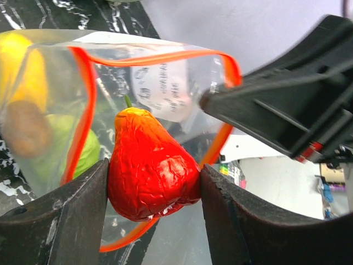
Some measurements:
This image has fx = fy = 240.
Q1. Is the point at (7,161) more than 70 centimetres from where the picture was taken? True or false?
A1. False.

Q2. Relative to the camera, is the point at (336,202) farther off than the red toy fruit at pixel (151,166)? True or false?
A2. True.

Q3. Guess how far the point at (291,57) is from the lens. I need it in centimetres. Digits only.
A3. 18.8

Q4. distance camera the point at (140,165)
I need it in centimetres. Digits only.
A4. 12.4

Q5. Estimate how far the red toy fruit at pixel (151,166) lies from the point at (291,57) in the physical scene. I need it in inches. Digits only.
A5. 5.5

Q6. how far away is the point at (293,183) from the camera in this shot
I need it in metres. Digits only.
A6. 2.610

